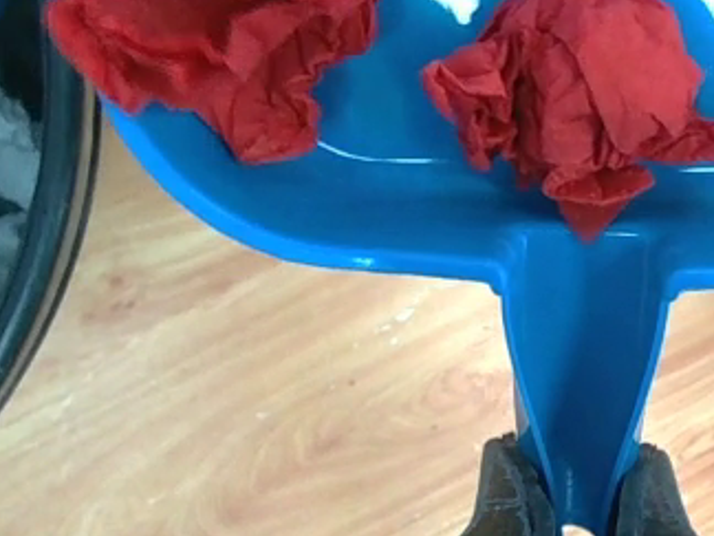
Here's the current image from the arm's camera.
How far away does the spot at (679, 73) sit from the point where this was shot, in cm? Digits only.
11.6
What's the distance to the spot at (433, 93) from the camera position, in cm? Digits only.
12.4
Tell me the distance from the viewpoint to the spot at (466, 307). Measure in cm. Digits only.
46.9
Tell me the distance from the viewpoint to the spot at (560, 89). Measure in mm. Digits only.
118
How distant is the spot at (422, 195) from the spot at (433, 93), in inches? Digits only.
0.6
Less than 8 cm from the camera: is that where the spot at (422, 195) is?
No.
